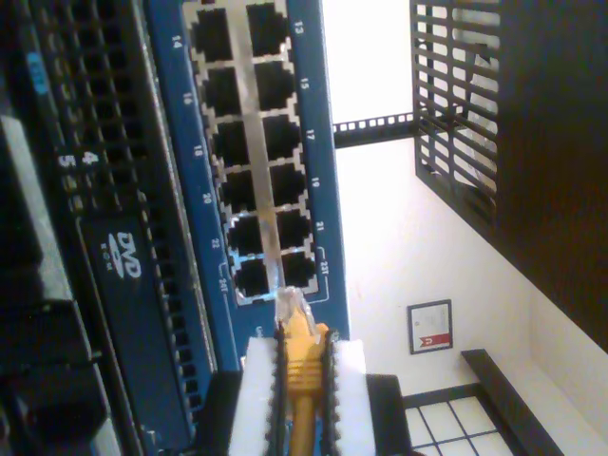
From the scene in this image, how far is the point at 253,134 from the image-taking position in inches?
6.23

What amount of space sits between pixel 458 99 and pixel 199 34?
35.1 centimetres

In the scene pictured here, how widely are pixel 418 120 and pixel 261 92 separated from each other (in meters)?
0.44

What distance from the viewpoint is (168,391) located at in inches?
6.80

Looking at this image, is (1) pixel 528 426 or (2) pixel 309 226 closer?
(2) pixel 309 226

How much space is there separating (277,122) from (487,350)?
339.8 centimetres

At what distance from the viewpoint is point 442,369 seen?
3.38 m

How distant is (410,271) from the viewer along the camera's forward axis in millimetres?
3018

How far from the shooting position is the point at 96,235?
0.15 meters

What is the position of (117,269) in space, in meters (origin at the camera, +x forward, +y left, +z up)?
(0.155, 0.052, -0.012)

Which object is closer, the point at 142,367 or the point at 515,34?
the point at 142,367

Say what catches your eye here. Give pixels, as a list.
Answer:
- cable (303, 357)

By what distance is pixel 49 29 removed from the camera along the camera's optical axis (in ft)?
0.43

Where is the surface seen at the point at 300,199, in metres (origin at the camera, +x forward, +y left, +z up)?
(0.168, 0.003, 0.008)

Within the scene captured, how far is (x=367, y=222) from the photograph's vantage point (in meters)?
2.86

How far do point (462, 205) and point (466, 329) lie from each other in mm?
2920

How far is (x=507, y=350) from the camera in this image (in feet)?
11.11

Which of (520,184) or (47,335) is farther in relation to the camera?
(520,184)
